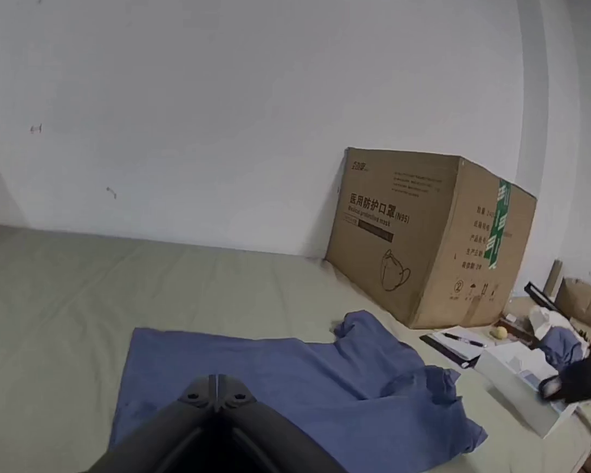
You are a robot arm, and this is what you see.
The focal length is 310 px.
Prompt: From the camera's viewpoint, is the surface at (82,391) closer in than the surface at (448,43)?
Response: Yes

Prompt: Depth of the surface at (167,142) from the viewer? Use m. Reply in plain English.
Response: 1.03 m.

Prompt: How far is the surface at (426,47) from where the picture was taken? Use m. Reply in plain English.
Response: Roughly 1.35 m from the viewpoint.

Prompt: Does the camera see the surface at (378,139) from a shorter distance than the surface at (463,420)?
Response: No

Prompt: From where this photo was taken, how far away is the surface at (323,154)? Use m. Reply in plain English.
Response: It's about 1.28 m away.

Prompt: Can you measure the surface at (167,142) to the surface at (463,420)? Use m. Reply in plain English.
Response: Roughly 1.19 m.

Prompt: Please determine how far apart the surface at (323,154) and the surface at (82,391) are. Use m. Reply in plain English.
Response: Around 1.18 m.

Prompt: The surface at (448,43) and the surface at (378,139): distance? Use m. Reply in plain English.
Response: About 0.80 m.

